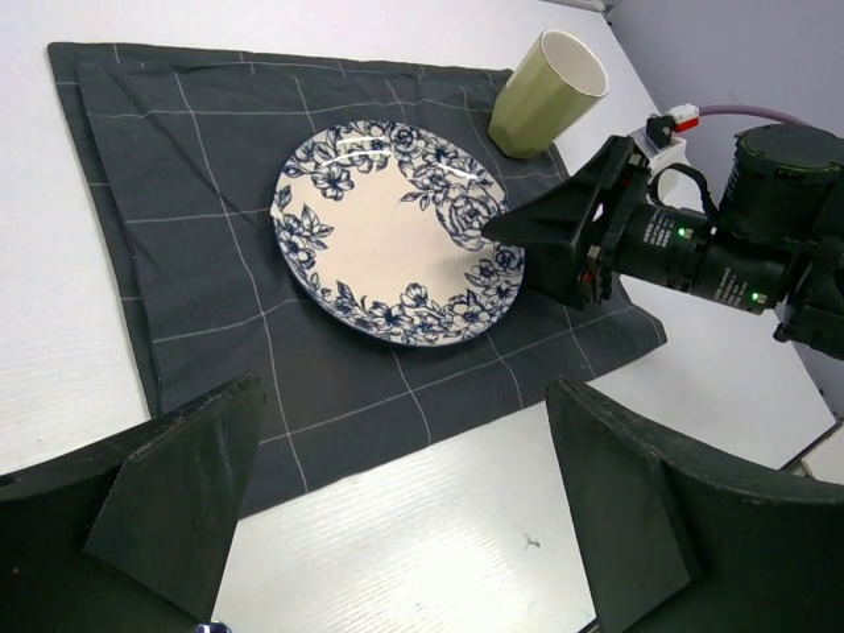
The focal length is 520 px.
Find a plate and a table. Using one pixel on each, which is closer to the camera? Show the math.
Plate: at (384, 231), depth: about 43.5 cm
Table: at (435, 529), depth: about 36.4 cm
Comparison: 36.4 < 43.5
Closer: table
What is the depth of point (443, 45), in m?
0.58
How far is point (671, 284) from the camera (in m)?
0.38
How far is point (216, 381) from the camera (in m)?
0.33
